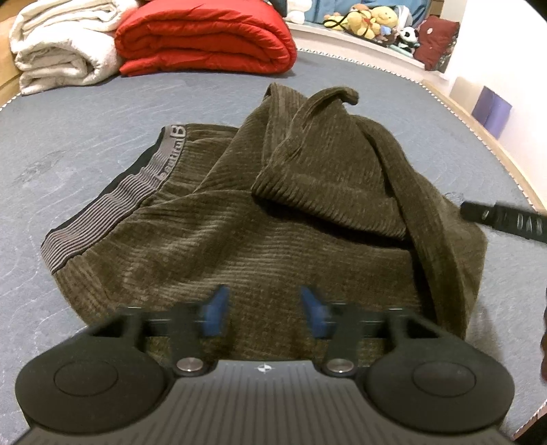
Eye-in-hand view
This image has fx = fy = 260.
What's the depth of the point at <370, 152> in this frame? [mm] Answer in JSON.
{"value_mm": 330}
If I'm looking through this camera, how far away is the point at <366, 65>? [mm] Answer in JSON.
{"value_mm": 1104}
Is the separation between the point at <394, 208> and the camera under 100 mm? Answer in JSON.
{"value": false}
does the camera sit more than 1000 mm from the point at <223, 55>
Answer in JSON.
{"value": false}
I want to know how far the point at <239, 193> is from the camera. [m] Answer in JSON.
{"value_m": 0.281}
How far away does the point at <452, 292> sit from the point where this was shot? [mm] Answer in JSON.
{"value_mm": 222}
